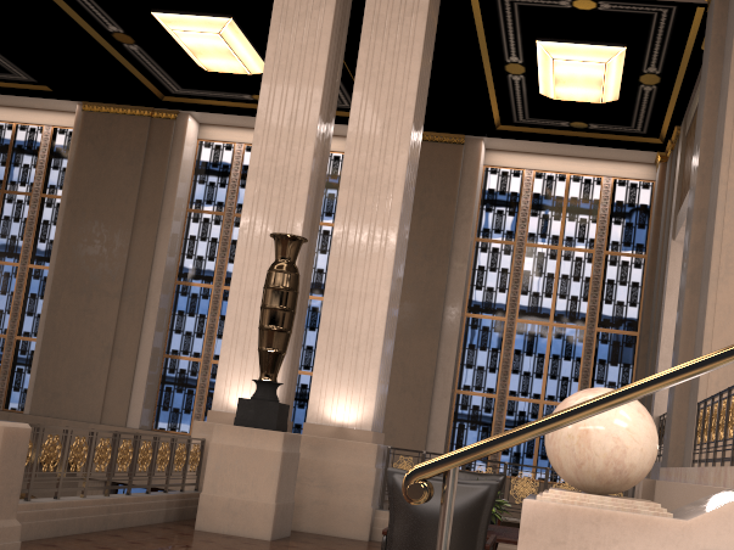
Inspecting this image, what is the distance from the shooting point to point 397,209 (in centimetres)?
1141

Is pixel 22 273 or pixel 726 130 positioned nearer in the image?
pixel 726 130

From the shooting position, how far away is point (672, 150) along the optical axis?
1700cm

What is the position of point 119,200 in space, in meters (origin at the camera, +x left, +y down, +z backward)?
(4.36, -1.31, -19.31)

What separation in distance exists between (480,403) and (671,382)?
14.6m

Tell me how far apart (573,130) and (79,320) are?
360 inches

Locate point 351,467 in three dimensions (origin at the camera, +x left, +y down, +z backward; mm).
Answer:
(157, 1939, -10716)

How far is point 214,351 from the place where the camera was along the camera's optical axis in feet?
63.0

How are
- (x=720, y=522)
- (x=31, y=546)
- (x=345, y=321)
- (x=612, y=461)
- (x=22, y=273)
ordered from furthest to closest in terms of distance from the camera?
(x=22, y=273)
(x=345, y=321)
(x=31, y=546)
(x=612, y=461)
(x=720, y=522)

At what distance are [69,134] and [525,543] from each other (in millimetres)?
17655

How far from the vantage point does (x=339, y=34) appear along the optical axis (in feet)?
40.2

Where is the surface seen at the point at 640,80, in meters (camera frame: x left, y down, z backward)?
(-3.88, -2.74, -15.12)

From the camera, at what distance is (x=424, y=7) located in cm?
1176

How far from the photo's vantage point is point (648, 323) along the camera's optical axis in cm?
1726

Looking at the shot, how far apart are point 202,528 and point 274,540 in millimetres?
652

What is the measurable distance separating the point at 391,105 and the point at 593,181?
25.6ft

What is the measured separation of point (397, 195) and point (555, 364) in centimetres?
761

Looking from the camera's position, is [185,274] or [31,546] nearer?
[31,546]

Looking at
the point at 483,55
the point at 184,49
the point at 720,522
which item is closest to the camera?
the point at 720,522

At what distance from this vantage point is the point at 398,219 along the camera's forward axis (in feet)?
37.4

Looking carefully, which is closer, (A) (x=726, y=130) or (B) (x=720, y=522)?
(B) (x=720, y=522)

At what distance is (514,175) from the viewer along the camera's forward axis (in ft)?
61.6

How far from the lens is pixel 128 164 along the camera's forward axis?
63.7 ft
